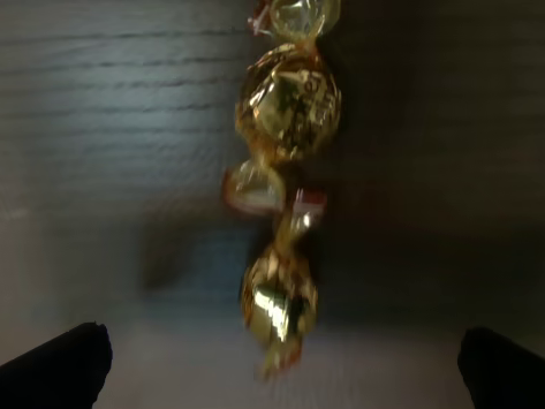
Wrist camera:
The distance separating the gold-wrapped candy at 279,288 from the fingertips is 1.2 centimeters.
